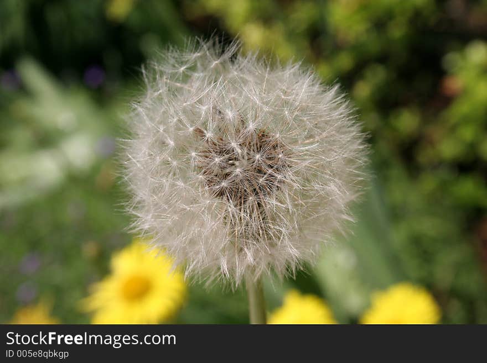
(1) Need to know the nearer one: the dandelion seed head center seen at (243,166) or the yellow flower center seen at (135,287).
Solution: The dandelion seed head center is closer.
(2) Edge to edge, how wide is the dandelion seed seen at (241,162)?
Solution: 51 mm or so.
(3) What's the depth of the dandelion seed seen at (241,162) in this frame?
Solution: Around 157 mm.
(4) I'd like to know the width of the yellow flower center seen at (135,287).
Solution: It measures about 11 mm.
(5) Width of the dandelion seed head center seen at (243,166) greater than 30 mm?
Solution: nope
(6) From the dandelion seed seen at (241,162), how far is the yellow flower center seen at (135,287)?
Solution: Roughly 103 mm in a straight line.
